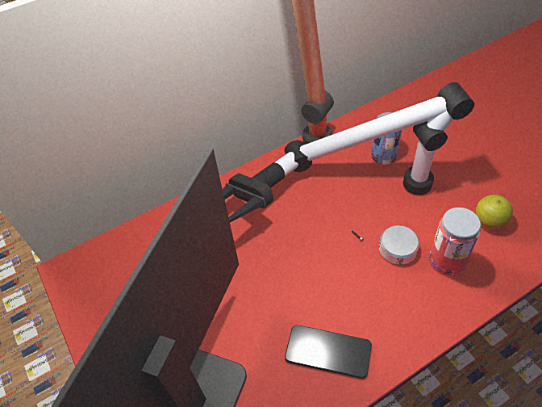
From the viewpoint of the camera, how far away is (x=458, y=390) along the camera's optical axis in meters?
1.66

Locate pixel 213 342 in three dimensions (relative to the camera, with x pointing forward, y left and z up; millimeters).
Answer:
(1045, 115, -278)

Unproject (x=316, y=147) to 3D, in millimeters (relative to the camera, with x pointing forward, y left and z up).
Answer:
(1207, -106, 130)

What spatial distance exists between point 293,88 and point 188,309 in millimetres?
783

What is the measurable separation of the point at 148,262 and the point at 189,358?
0.981 ft

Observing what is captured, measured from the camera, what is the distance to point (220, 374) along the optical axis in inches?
39.18

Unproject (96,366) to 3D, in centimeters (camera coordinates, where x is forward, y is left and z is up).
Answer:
(61.6, 20.4, -19.0)

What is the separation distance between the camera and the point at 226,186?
1190 millimetres

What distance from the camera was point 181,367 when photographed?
80.4 centimetres

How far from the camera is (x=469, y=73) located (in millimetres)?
1491

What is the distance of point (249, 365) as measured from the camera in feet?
3.32

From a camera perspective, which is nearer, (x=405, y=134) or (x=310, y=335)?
(x=310, y=335)

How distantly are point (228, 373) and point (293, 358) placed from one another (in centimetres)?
12.6

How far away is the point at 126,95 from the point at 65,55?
164 mm

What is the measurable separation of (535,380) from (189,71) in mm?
1442

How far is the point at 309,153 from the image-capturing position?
47.99 inches

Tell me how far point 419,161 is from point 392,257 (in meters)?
0.23

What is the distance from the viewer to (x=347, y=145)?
117.7cm

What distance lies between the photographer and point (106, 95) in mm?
1133
